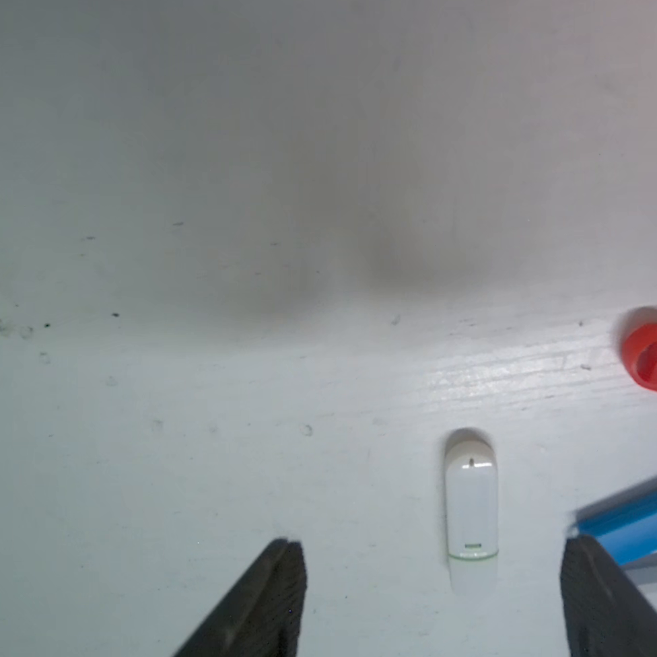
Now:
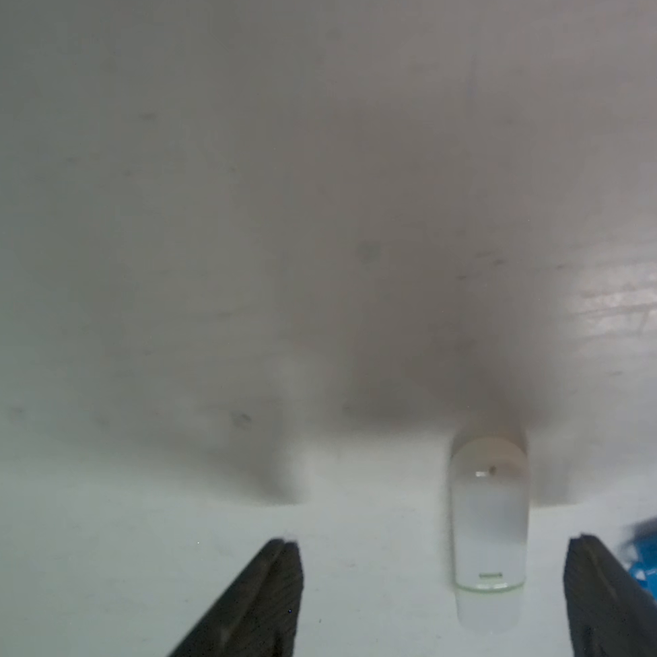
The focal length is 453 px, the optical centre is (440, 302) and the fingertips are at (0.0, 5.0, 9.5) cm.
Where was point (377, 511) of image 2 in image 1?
[392, 500]
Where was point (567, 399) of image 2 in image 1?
[521, 415]
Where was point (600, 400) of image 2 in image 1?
[542, 416]
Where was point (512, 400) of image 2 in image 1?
[485, 416]
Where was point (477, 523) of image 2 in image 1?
[463, 503]
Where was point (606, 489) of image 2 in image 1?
[552, 481]
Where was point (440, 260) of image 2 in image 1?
[437, 324]
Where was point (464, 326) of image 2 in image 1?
[451, 366]
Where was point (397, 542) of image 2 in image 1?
[406, 526]
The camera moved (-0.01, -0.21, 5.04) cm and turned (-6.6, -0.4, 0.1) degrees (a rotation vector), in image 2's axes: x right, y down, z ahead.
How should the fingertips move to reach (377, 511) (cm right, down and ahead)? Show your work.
In image 1: (392, 500)
Lens distortion: small
Corrected for the turn = (392, 500) rotated by (6.6, 0.4, -0.1) degrees = (397, 441)
Disparity in y = 441 − 511 = -70 px
Pixels from centre = 441 − 302 = 139 px
Depth = (focal length × move down − pixels from centre × move ahead) / disparity = (453 × (-0.21) − 139 × 5.04) / (-70) = (-95.13 − 700.56) / (-70) = -795.69 / (-70) = 11.4 cm
Right of the camera ≈ -1.6 cm
Down from the camera ≈ 4.9 cm
Offset = (right, down, depth) − fingertips = (-1.6, 4.9, 11.4) − (0.0, 5.0, 9.5) = (-1.6, -0.1, 1.9) cm
Between the fingers? no
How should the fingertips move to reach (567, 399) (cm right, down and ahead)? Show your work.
In image 1: (521, 415)
Lens distortion: small
Corrected for the turn = (521, 415) rotated by (6.6, 0.4, -0.1) degrees = (523, 361)
Disparity in x = 523 − 567 = -44 px
Pixels from centre = 523 − 440 = 83 px
Depth = (focal length × move right − pixels from centre × move ahead) / disparity = (453 × (-0.01) − 83 × 5.04) / (-44) = (-4.53 − 418.32) / (-44) = -422.85 / (-44) = 9.6 cm
Right of the camera ≈ 2.7 cm
Down from the camera ≈ 1.9 cm
Offset = (right, down, depth) − fingertips = (2.7, 1.9, 9.6) − (0.0, 5.0, 9.5) = (2.7, -3.1, 0.1) cm
Between the fingers? no
